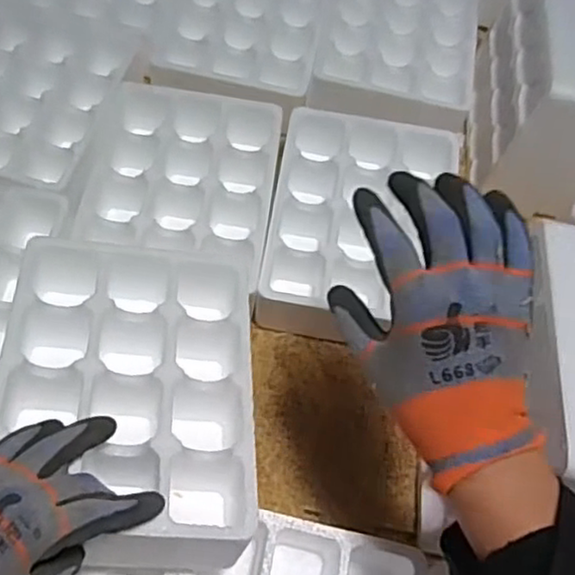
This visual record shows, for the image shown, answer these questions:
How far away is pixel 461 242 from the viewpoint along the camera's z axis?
380mm

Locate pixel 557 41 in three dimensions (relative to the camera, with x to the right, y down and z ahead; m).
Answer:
(0.252, -0.231, 0.642)

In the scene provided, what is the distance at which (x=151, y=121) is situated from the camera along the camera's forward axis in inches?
27.56

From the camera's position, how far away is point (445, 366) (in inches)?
14.12

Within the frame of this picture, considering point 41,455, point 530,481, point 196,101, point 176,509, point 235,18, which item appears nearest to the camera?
point 530,481

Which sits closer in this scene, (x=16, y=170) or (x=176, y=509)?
(x=176, y=509)

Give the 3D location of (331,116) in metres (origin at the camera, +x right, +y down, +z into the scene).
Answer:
(0.047, -0.186, 0.725)

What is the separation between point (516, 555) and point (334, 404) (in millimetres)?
303

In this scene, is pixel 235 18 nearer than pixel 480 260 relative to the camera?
No

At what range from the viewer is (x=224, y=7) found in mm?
808

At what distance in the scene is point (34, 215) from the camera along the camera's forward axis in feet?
2.044

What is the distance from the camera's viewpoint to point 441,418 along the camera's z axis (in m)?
0.359

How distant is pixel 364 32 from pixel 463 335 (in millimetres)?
563

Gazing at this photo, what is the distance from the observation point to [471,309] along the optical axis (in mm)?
365

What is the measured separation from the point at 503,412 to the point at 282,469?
28.1 cm

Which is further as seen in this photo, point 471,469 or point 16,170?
point 16,170

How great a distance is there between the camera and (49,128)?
2.224 ft

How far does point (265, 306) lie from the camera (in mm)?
670

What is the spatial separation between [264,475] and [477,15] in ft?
2.023

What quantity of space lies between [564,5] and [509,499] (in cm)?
52.5

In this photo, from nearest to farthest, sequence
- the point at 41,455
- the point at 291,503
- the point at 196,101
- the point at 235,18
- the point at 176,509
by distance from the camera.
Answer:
the point at 41,455, the point at 176,509, the point at 291,503, the point at 196,101, the point at 235,18

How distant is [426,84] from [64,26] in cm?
43.3

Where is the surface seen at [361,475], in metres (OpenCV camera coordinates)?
(0.066, 0.171, 0.605)
